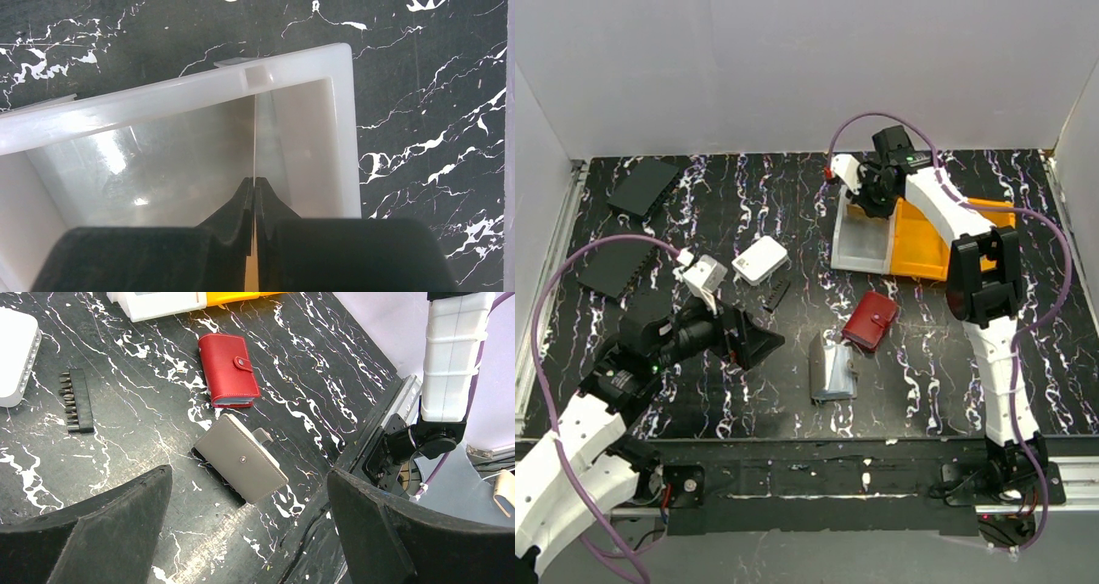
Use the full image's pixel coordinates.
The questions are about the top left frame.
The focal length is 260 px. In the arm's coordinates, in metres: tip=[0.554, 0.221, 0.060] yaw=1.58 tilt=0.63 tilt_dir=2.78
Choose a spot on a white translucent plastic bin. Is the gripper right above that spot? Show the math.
White translucent plastic bin: pixel (182, 91)
Spot straight below the gripper: (242, 164)
Gap right in the image ≈ -0.036 m
Gap up in the image ≈ 0.054 m
Image right, in the arm's axes = (cos(yaw), sin(yaw)) = (cos(1.58), sin(1.58)) = (-0.009, 1.000)
Image up, in the arm's axes = (-sin(yaw), cos(yaw)) = (-1.000, -0.009)
Move = gap right × image right + gap up × image up = -0.036 × (-0.009, 1.000) + 0.054 × (-1.000, -0.009) = (-0.054, -0.036) m
New position = tip + move = (0.554, 0.221) + (-0.054, -0.036) = (0.500, 0.185) m
Length of the move = √((-0.054)² + (-0.036)²) = 0.065 m
Lined up (within 0.02 m)? 0.065 ≥ 0.02, so no
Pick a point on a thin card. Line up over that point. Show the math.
Thin card: pixel (255, 137)
Spot straight below the gripper: (242, 164)
Gap right in the image ≈ 0.008 m
Gap up in the image ≈ 0.019 m
Image right, in the arm's axes = (cos(yaw), sin(yaw)) = (cos(1.58), sin(1.58)) = (-0.009, 1.000)
Image up, in the arm's axes = (-sin(yaw), cos(yaw)) = (-1.000, -0.009)
Move = gap right × image right + gap up × image up = 0.008 × (-0.009, 1.000) + 0.019 × (-1.000, -0.009) = (-0.019, 0.008) m
New position = tip + move = (0.554, 0.221) + (-0.019, 0.008) = (0.535, 0.229) m
Length of the move = √((-0.019)² + 0.008²) = 0.021 m
Lined up before moving (within 0.02 m)? 0.021 ≥ 0.02, so no
